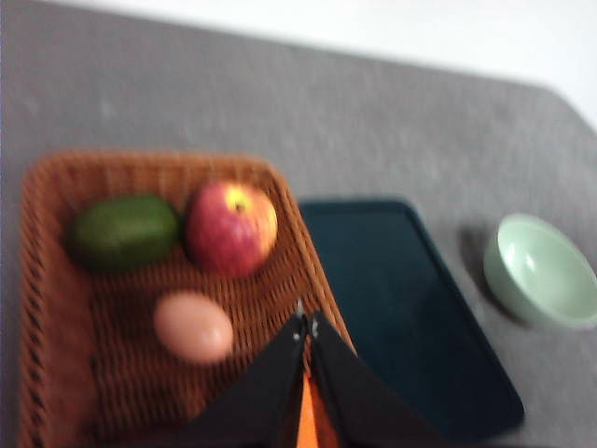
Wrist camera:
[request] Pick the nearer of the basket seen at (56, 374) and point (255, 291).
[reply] The basket seen at (56, 374) is closer.
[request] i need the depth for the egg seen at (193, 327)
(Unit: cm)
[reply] Somewhere near 28.6 cm.
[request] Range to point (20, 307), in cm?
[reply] Looks like 29.9 cm.
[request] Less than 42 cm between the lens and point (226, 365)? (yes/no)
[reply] Yes.
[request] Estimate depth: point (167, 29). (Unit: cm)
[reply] Roughly 56.9 cm from the viewpoint.
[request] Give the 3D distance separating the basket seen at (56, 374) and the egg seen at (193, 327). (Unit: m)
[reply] I'd say 0.081 m.
